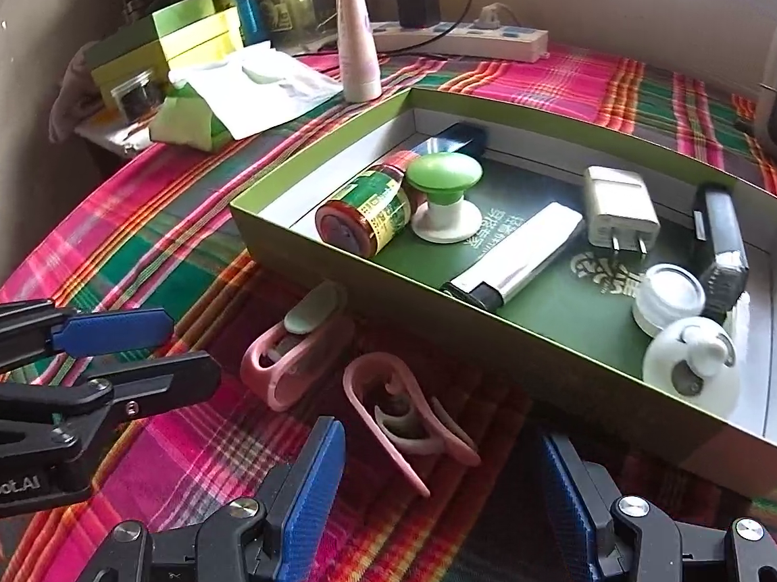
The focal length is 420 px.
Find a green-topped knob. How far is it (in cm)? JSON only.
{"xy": [442, 177], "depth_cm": 17.0}
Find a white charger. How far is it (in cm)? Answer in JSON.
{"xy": [622, 220], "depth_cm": 16.7}
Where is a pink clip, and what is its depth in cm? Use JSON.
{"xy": [408, 427], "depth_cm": 12.4}
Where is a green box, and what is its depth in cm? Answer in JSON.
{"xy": [565, 366], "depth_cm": 11.4}
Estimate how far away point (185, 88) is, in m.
0.25
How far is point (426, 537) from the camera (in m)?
0.11
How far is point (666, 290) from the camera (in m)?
0.14
